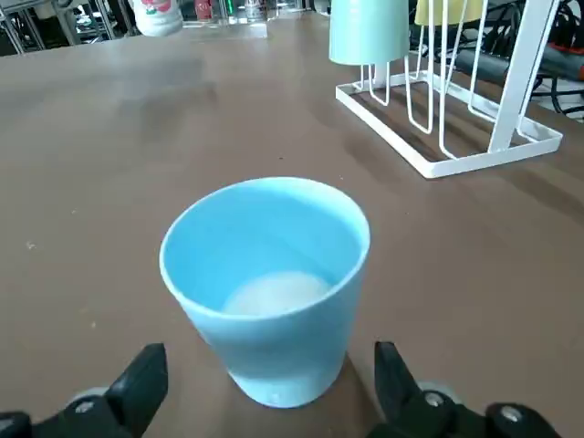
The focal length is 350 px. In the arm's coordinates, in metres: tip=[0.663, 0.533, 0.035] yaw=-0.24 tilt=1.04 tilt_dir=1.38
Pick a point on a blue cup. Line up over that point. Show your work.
Blue cup: pixel (273, 300)
Going straight down, the gripper lands at: (281, 377)
Gap right in the image ≈ 0.000 m
Gap up in the image ≈ 0.021 m
Image right, in the arm's axes = (cos(yaw), sin(yaw)) = (cos(-0.24), sin(-0.24)) = (0.971, -0.238)
Image up, in the arm's axes = (-sin(yaw), cos(yaw)) = (0.238, 0.971)
Move = gap right * image right + gap up * image up = 0.000 * (0.971, -0.238) + 0.021 * (0.238, 0.971) = (0.005, 0.020) m
New position = tip + move = (0.663, 0.533) + (0.005, 0.020) = (0.668, 0.553) m
Distance to move = sqrt(0.005^2 + 0.020^2) = 0.021 m
Lined up already (within 0.02 m)? 0.021 >= 0.02, so no
